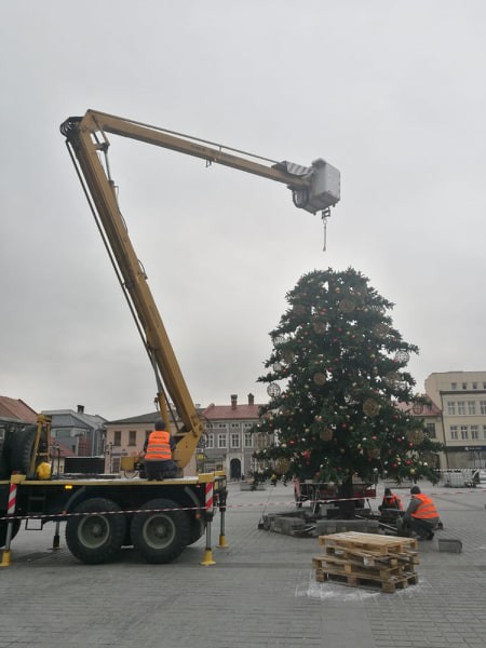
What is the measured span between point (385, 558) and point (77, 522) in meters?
5.76

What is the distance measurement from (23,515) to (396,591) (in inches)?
286

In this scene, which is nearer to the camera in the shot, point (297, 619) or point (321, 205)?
point (297, 619)

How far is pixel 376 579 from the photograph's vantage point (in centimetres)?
757

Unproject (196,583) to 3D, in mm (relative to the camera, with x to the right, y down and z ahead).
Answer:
(-737, 4077, 8172)

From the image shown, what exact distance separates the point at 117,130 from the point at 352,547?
9.98m

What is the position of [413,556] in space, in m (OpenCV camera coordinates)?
(2.66, 3.65, 8.16)

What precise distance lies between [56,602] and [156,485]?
315cm

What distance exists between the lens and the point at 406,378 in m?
14.5

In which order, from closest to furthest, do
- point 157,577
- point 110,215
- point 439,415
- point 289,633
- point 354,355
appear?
point 289,633, point 157,577, point 110,215, point 354,355, point 439,415

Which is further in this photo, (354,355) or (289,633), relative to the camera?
(354,355)

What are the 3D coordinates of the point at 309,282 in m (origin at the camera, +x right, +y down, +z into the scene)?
(1.93, -1.21, 15.11)

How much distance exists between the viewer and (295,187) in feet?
44.0

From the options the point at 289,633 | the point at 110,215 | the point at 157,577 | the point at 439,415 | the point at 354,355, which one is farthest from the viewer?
the point at 439,415

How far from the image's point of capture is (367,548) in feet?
26.0

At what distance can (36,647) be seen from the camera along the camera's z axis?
545 cm

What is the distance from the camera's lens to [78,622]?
247 inches

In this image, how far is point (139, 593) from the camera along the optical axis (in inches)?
300

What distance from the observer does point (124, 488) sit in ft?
33.8

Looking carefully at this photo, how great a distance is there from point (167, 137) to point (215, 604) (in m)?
9.99

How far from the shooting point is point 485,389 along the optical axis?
60.1 m

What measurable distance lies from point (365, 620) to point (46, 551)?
8259 mm
